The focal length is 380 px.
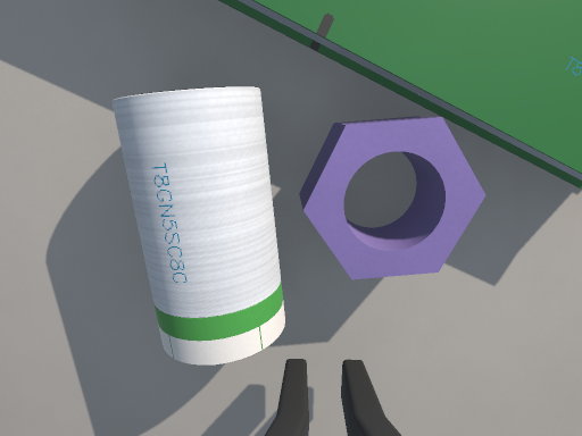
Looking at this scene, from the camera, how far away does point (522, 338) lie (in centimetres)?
12.7

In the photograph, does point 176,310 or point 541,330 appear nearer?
point 176,310

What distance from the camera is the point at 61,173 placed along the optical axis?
108 millimetres

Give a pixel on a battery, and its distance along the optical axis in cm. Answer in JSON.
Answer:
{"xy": [205, 219], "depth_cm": 7.9}

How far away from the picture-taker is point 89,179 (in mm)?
109

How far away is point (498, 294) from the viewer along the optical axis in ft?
0.40

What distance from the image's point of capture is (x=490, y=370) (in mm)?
130

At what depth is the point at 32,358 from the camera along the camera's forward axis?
0.12 meters

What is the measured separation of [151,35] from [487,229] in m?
0.11

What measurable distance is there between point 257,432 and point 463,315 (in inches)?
3.19

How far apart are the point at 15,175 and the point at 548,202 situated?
156mm

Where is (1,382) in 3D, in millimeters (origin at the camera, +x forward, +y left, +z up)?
(126, 95, -54)

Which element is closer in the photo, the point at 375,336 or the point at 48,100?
the point at 48,100

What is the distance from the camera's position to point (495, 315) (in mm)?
124

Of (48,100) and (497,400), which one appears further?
(497,400)

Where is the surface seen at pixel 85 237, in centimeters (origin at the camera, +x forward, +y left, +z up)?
(11.4, 6.1, -0.6)

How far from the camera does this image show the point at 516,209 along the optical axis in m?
0.12

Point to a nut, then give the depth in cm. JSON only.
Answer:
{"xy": [427, 210], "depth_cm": 10.2}

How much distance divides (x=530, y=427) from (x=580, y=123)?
0.11m
